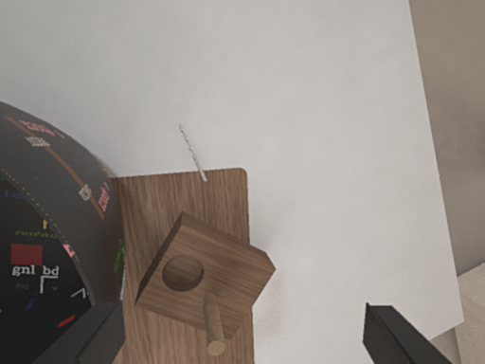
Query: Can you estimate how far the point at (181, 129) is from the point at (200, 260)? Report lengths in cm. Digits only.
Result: 12.7
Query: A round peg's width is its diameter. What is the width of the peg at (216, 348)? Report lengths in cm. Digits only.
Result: 1.4
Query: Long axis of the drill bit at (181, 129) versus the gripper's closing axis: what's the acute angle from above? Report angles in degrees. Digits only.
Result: 68
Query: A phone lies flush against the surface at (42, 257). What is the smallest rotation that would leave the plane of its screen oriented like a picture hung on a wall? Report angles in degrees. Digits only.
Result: 90
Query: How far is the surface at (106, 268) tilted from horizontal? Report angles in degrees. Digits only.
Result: 88
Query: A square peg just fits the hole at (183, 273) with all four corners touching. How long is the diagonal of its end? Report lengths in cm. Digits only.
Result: 4.0
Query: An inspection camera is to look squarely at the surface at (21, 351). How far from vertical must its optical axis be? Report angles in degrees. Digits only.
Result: 78
